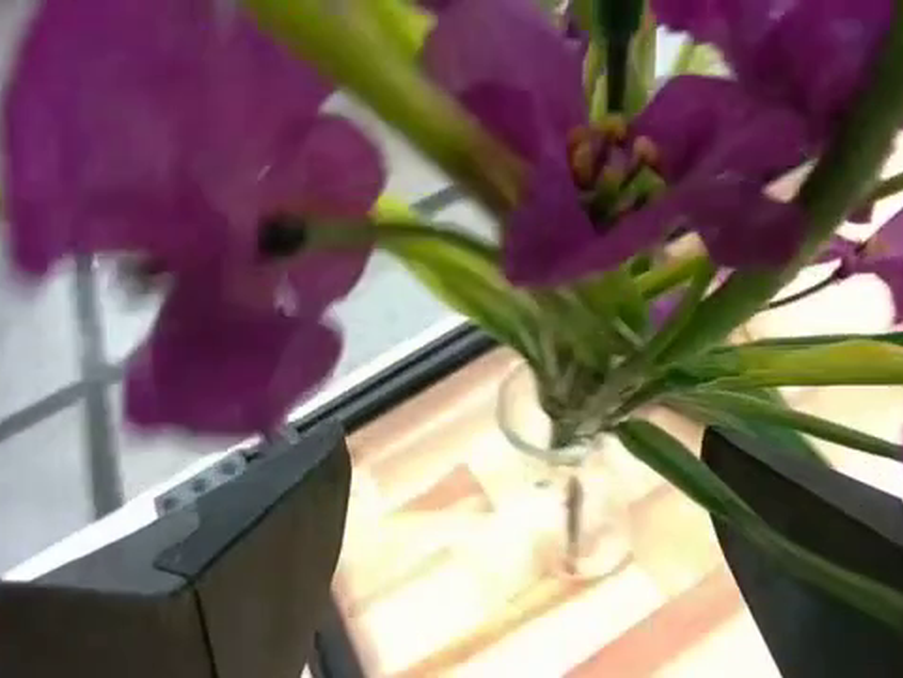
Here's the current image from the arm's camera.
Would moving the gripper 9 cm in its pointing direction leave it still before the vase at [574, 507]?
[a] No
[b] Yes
b
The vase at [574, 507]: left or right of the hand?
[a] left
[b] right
b
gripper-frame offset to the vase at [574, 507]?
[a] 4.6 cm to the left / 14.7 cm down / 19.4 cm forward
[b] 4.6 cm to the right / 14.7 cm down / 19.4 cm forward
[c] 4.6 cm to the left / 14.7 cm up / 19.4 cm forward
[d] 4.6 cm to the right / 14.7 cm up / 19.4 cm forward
b
